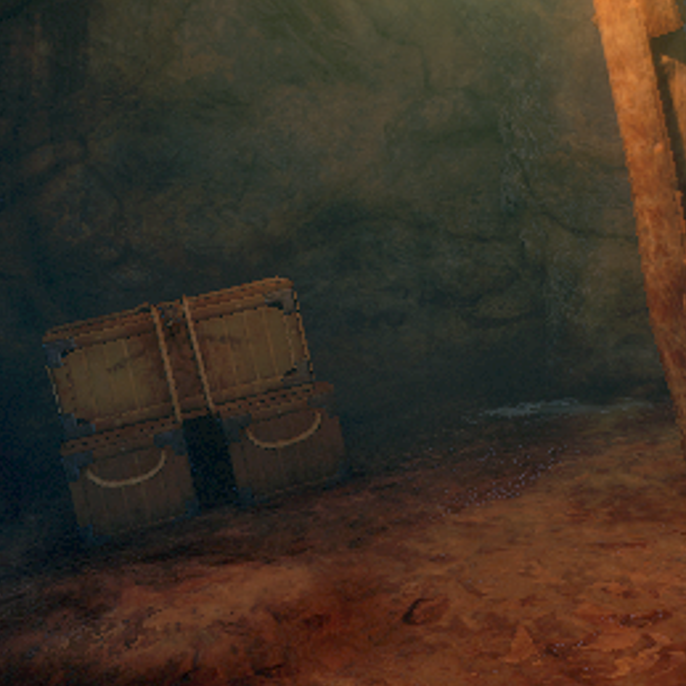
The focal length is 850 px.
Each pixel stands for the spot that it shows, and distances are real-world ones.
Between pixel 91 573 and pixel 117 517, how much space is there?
1.22 metres

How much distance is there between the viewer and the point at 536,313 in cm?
1020

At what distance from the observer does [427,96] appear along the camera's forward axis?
998 centimetres

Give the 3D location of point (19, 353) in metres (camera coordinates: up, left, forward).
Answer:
(-0.13, 4.05, 10.04)

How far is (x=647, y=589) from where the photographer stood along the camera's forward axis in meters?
4.09

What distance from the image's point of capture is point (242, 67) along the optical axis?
9728 millimetres

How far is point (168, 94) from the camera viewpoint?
9880mm

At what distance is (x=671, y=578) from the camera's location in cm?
415

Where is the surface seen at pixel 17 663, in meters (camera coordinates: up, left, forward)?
(-1.72, 1.76, 4.36)

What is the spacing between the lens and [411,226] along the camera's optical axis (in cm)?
1064

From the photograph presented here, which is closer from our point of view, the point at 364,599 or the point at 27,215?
the point at 364,599

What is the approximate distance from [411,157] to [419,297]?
5.56ft

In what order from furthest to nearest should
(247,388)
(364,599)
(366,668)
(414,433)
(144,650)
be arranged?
(414,433), (247,388), (364,599), (144,650), (366,668)

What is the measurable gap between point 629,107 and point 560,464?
2.68m

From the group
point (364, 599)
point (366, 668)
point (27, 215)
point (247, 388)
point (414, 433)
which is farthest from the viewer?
point (27, 215)

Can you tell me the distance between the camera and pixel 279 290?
6.82 metres

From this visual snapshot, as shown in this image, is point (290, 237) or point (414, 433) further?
point (290, 237)

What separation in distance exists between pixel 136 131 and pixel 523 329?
5.26 meters

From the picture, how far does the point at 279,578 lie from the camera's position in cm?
487

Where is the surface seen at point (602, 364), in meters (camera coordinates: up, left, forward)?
(-0.19, -2.42, 8.85)

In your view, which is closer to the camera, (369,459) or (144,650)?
(144,650)

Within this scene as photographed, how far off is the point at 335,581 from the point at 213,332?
2.52 metres

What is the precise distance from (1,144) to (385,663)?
25.9 feet
